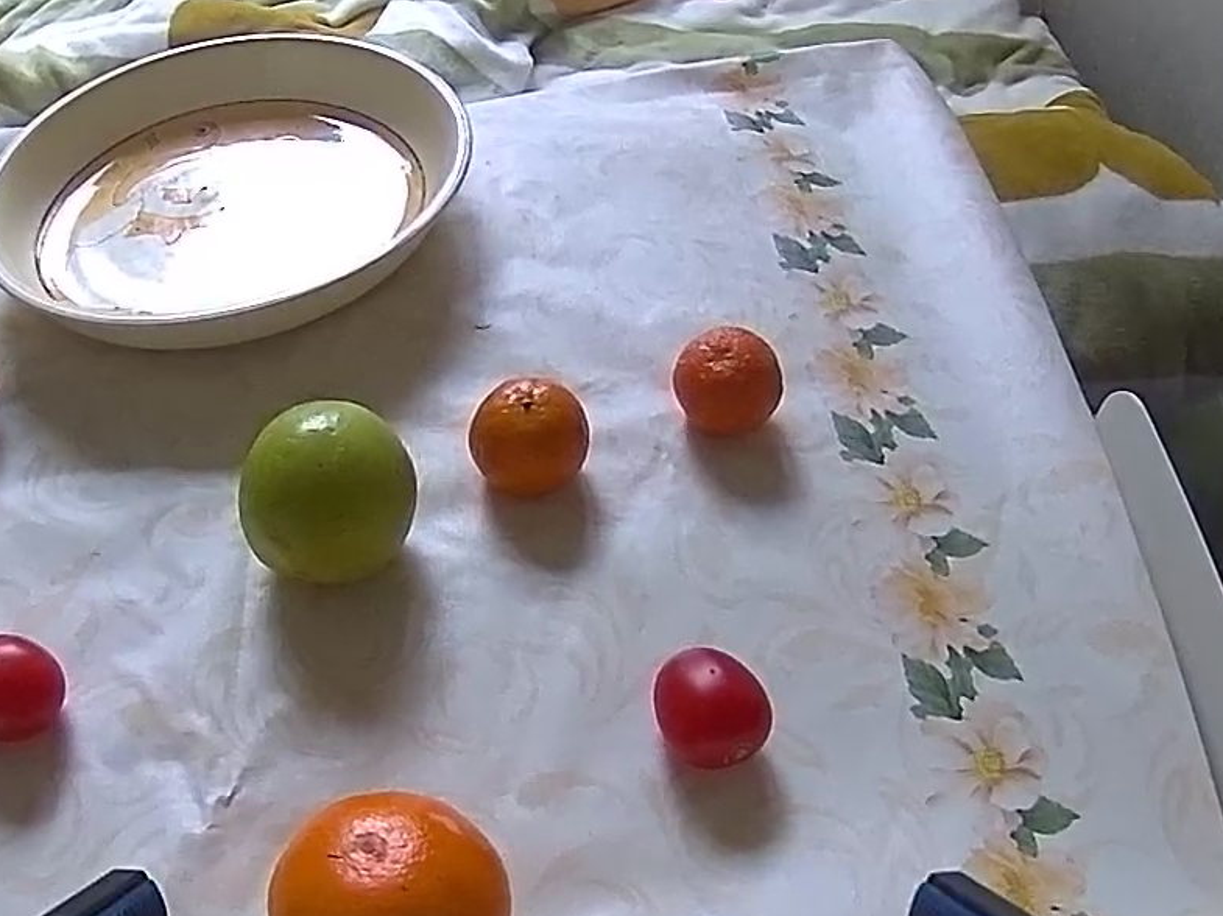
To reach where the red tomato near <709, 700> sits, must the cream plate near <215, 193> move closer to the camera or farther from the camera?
closer
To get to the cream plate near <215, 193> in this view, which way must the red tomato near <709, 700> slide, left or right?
left
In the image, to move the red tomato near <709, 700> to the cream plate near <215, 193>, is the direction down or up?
up
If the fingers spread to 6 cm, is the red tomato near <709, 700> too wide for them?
Nope.
